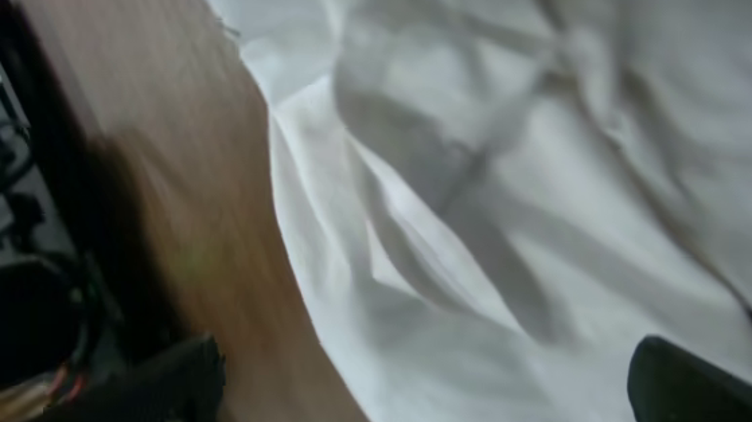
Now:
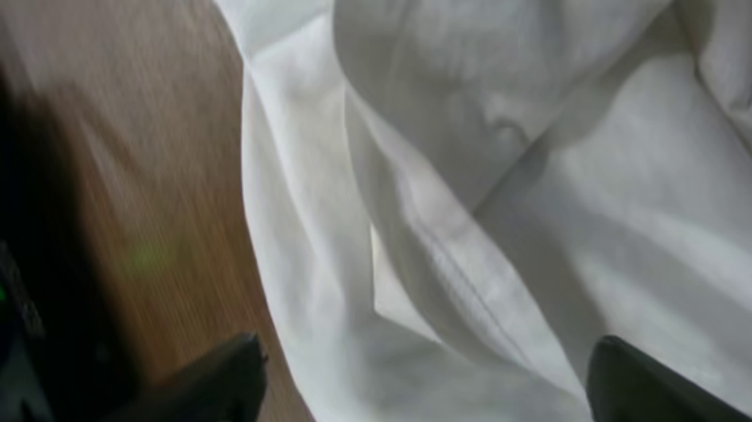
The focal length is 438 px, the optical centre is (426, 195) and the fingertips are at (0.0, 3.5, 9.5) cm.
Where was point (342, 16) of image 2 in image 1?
[340, 87]
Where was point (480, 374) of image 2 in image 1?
[450, 319]
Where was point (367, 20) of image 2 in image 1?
[356, 86]
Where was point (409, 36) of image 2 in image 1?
[383, 94]
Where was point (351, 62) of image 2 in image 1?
[347, 116]
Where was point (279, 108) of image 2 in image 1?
[297, 141]
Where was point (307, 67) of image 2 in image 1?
[316, 111]
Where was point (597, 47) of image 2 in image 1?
[510, 92]
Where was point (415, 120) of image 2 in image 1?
[389, 145]
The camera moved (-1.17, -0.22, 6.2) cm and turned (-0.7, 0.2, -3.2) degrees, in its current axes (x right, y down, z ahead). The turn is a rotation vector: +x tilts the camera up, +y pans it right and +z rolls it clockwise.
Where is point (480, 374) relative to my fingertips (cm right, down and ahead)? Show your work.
Match in image 1: (450, 319)
Lens distortion: small
With the camera's turn undone = (450, 319) rotated by (0.7, -0.2, 3.2) degrees = (442, 314)
Parallax in y = 314 - 374 = -60 px
Pixels from centre = 314 - 195 = 119 px
Depth = (focal length * move down - pixels from centre * move ahead) / parallax = (438 * (-0.22) - 119 * 6.2) / (-60) = (-96.36 - 737.8) / (-60) = -834.16 / (-60) = 13.9 cm
Right of the camera = (x - centre x) * depth / focal length = (480 - 426) * 13.9 / 438 = 1.7 cm
Down from the camera = (y - centre y) * depth / focal length = (374 - 195) * 13.9 / 438 = 5.7 cm
From the fingertips = (right, down, depth) - fingertips = (1.7, 5.7, 13.9) - (0.0, 3.5, 9.5) = (1.7, 2.2, 4.4) cm
If I closed now, would that point be between the fingertips? no
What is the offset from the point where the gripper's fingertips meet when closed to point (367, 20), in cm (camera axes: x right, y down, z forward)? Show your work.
Match in image 1: (356, 86)
Lens distortion: small
With the camera's turn undone = (356, 86) rotated by (0.7, -0.2, 3.2) degrees = (361, 76)
Parallax in y = 76 - 20 = 56 px
Pixels from centre = 76 - 195 = -119 px
Depth = (focal length * move down - pixels from centre * move ahead) / parallax = (438 * (-0.22) - (-119) * 6.2) / 56 = (-96.36 - (-737.8)) / 56 = 641.44 / 56 = 11.5 cm
Right of the camera = (x - centre x) * depth / focal length = (367 - 426) * 11.5 / 438 = -1.5 cm
Down from the camera = (y - centre y) * depth / focal length = (20 - 195) * 11.5 / 438 = -4.6 cm
From the fingertips = (right, down, depth) - fingertips = (-1.5, -4.6, 11.5) - (0.0, 3.5, 9.5) = (-1.5, -8.1, 2.0) cm
If I closed now, would that point be between the fingertips? no
